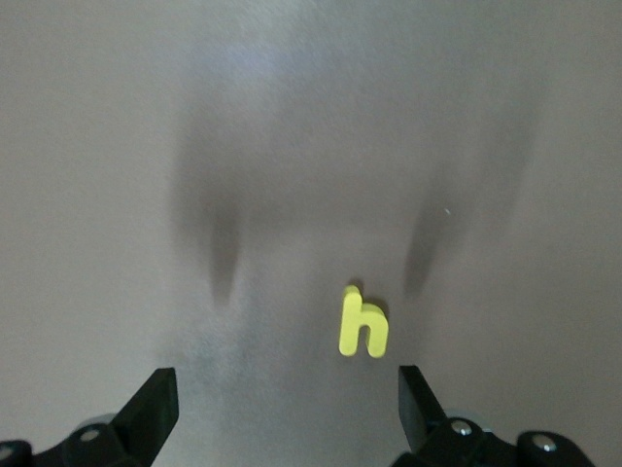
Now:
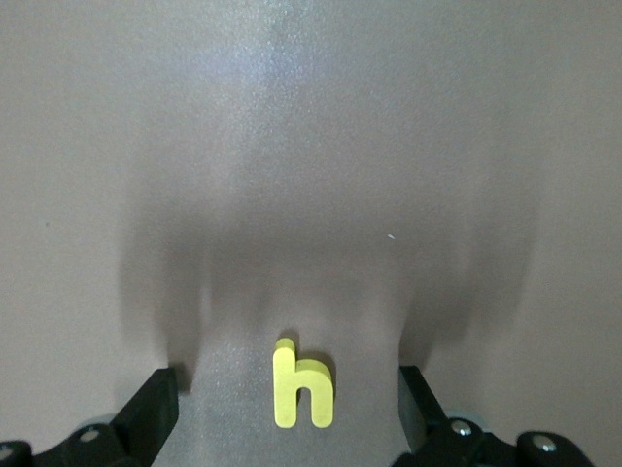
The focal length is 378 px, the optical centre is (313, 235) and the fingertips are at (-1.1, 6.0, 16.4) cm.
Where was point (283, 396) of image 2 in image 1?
[348, 330]
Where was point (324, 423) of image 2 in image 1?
[377, 354]
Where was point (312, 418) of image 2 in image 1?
[369, 350]
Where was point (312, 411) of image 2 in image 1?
[369, 344]
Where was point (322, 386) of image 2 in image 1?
[380, 326]
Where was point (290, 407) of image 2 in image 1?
[352, 339]
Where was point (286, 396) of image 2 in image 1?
[350, 330]
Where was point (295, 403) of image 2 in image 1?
[357, 336]
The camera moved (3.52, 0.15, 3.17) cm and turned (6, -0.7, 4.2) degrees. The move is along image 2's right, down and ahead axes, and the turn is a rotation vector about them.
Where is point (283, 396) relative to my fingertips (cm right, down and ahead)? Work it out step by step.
Match in image 1: (348, 330)
Lens distortion: small
With the camera's turn undone = (348, 330) rotated by (-6, 0.7, -4.2) degrees = (362, 370)
Parallax in x = 362 - 283 = 79 px
Pixels from centre = 362 - 313 = 49 px
Depth = (focal length × move right - pixels from centre × move ahead) / parallax = (378 × 3.52 - 49 × 3.17) / 79 = (1330.56 - 155.33) / 79 = 1175.23 / 79 = 14.9 cm
Right of the camera = (x - centre x) × depth / focal length = (283 - 313) × 14.9 / 378 = -1.2 cm
Down from the camera = (y - centre y) × depth / focal length = (396 - 235) × 14.9 / 378 = 6.3 cm
Offset = (right, down, depth) - fingertips = (-1.2, 6.3, 14.9) - (-1.1, 6.0, 16.4) = (-0.1, 0.3, -1.5) cm
Between the fingers? yes
